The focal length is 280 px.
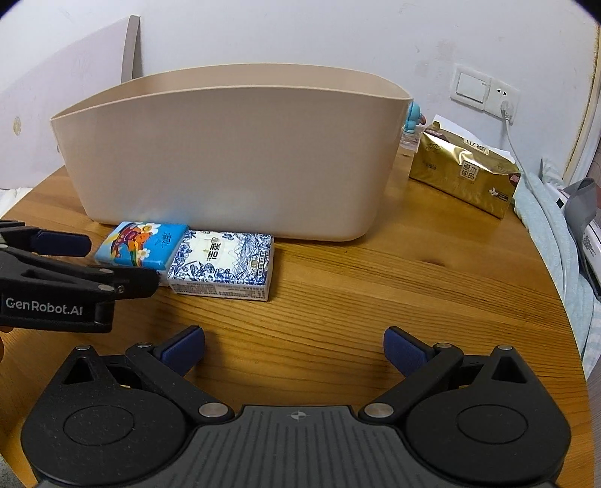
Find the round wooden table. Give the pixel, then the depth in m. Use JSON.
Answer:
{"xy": [394, 285], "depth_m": 0.191}

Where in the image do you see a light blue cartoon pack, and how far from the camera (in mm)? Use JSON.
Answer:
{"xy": [141, 244], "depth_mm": 175}

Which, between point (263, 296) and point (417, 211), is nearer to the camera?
point (263, 296)

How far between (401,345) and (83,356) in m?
0.123

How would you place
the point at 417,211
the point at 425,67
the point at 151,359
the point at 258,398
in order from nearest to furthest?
the point at 151,359 → the point at 258,398 → the point at 417,211 → the point at 425,67

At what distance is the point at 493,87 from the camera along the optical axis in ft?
1.353

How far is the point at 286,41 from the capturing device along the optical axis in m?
0.464

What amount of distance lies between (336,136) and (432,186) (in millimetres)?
220

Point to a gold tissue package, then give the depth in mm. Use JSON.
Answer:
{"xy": [464, 173], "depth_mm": 269}

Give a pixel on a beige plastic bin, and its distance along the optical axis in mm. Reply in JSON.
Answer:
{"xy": [233, 161], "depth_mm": 157}

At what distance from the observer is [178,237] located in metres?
0.184

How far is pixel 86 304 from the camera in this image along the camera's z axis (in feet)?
0.302

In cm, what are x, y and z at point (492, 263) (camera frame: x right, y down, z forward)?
(18.0, 0.0, 21.7)

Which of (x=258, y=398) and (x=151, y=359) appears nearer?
(x=151, y=359)

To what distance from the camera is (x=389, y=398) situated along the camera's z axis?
0.205 feet

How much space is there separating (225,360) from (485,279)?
21.2 centimetres

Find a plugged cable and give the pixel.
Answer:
[507, 107]

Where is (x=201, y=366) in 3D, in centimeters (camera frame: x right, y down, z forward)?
(-5.4, 5.6, 14.1)

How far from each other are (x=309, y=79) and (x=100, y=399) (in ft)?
1.124

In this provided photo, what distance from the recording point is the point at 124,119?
5.20 inches

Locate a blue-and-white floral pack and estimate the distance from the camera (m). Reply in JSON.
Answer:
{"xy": [222, 263], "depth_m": 0.168}

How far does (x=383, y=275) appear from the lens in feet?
0.652

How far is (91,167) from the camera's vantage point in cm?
16.2
